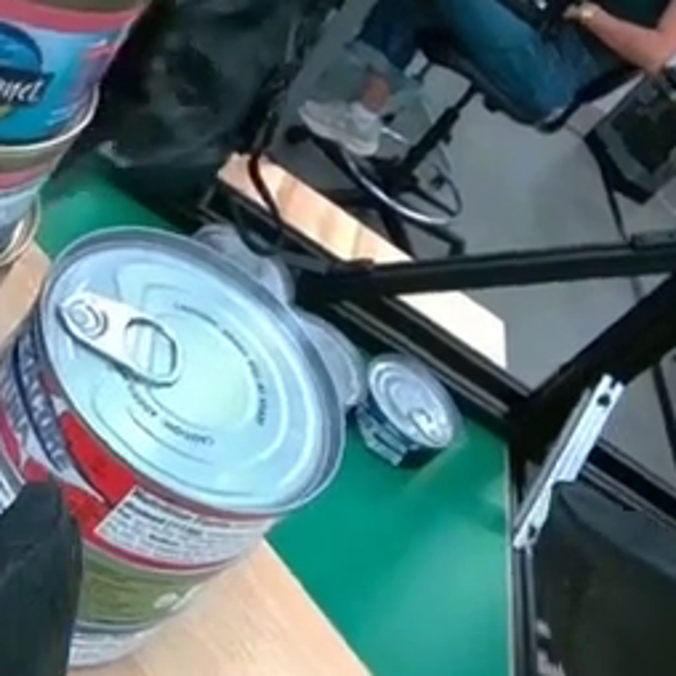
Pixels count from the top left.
Does a 30 millimetres opening suffice to grasp the lid seen at column 179, row 355 across its width? Yes or no?
no

